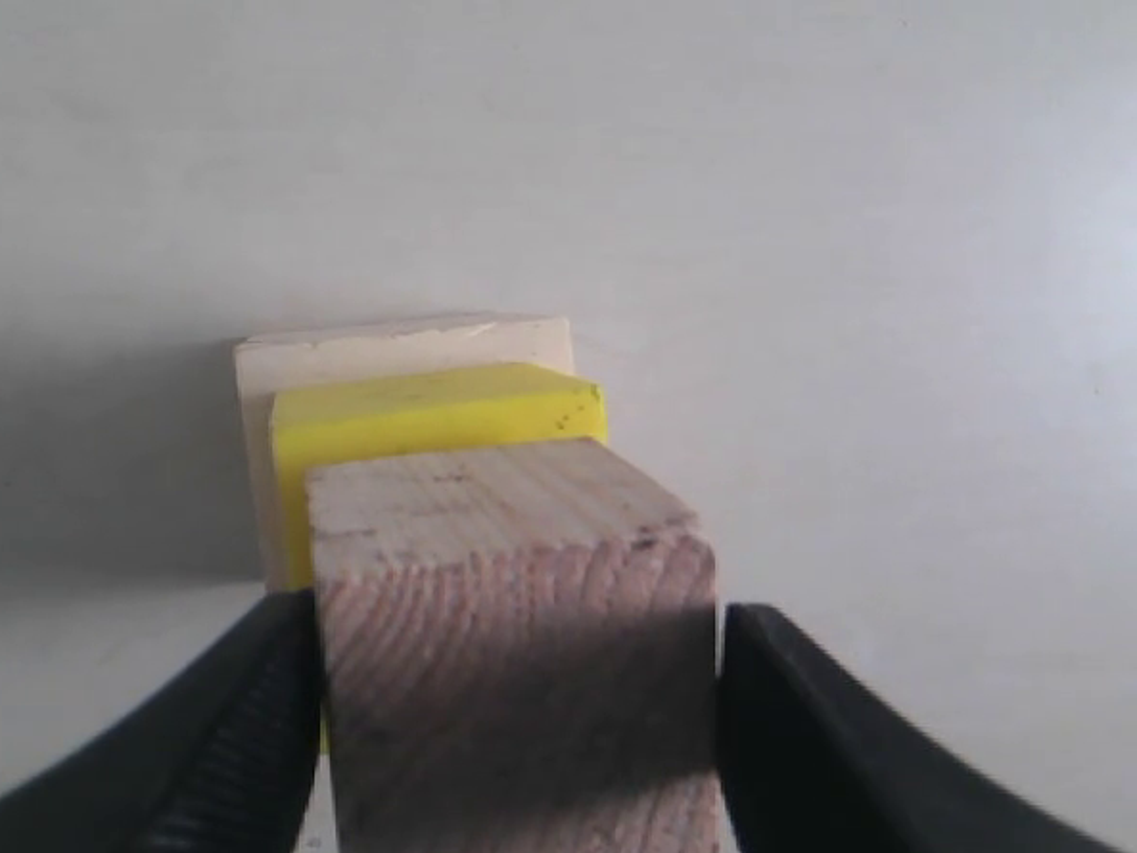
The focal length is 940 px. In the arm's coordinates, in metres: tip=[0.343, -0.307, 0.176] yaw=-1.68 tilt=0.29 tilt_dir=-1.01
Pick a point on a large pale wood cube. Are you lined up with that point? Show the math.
Large pale wood cube: at (516, 595)
Going straight down, the gripper lands at: (532, 669)
Offset right in the image: about -0.005 m
Offset up in the image: about 0.015 m
Image right, in the arm's axes = (cos(yaw), sin(yaw)) = (cos(-1.68), sin(-1.68)) = (-0.109, -0.994)
Image up, in the arm's axes = (-sin(yaw), cos(yaw)) = (0.994, -0.109)
Move = offset right * image right + offset up * image up = -0.005 * (-0.109, -0.994) + 0.015 * (0.994, -0.109) = (0.015, 0.003) m
Target = tip + move = (0.343, -0.307) + (0.015, 0.003) = (0.358, -0.304) m
Distance to move = sqrt(0.015^2 + 0.003^2) = 0.015 m
Lined up (within 0.02 m)? 0.015 < 0.02, so yes
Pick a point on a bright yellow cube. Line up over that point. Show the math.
Bright yellow cube: at (495, 403)
Going straight down, the gripper lands at: (532, 669)
Offset right in the image: about 0.006 m (measured in the arm's xy plane; from this camera angle, the point appears left of the landing spot)
Offset up in the image: about 0.026 m
Image right, in the arm's axes = (cos(yaw), sin(yaw)) = (cos(-1.68), sin(-1.68)) = (-0.109, -0.994)
Image up, in the arm's axes = (-sin(yaw), cos(yaw)) = (0.994, -0.109)
Move = offset right * image right + offset up * image up = 0.006 * (-0.109, -0.994) + 0.026 * (0.994, -0.109) = (0.025, -0.009) m
Target = tip + move = (0.343, -0.307) + (0.025, -0.009) = (0.368, -0.316) m
Distance to move = sqrt(0.025^2 + (-0.009)^2) = 0.027 m
Already lined up (within 0.02 m)? 0.027 >= 0.02, so no
